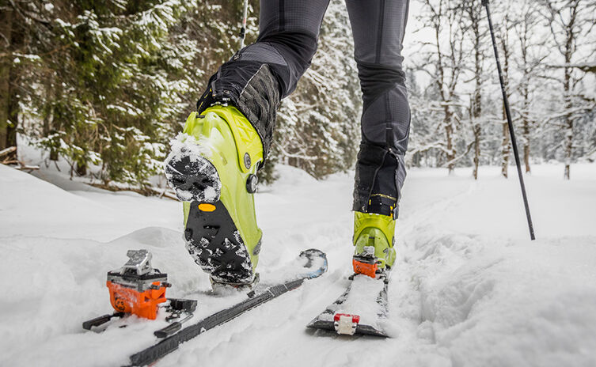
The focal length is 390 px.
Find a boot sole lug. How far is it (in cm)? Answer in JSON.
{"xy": [210, 225], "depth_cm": 64.3}
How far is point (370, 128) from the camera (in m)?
1.00
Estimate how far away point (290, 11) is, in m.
0.82
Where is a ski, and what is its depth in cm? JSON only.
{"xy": [357, 308], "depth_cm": 68.5}
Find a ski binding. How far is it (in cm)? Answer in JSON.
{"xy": [143, 295], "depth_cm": 57.1}
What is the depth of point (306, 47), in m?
0.85
